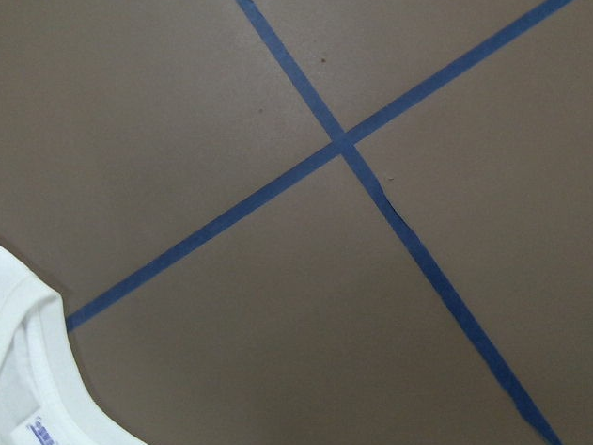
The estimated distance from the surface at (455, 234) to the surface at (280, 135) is 12.9 cm.
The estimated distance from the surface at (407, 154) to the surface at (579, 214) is 10.5 cm.
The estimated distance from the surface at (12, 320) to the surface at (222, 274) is 14.8 cm.
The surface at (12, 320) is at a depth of 29.4 cm.
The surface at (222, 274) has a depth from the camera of 28.2 cm.
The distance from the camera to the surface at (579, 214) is 25.4 cm.
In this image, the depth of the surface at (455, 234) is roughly 26.3 cm.
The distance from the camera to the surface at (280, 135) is 29.2 cm.
